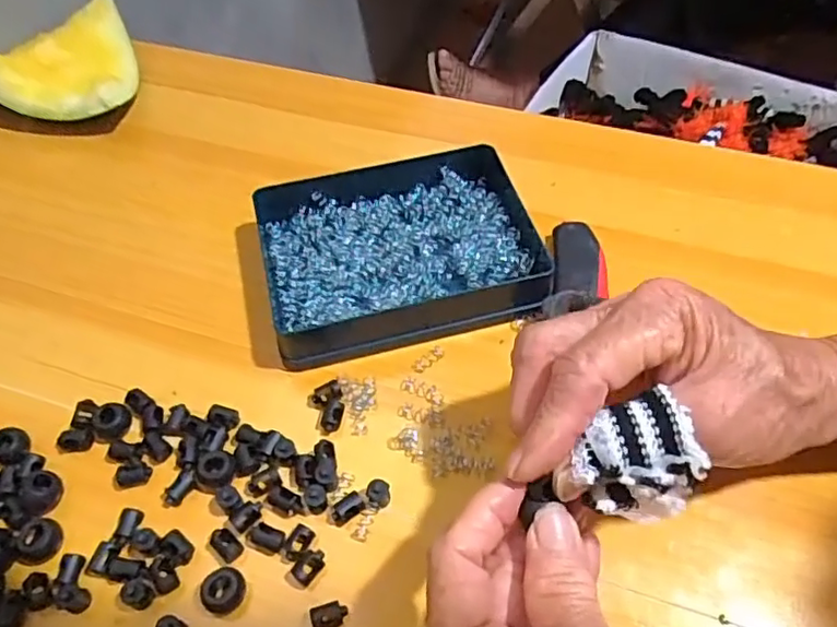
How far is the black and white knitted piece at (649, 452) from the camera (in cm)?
22.8
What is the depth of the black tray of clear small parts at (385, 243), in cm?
36.3
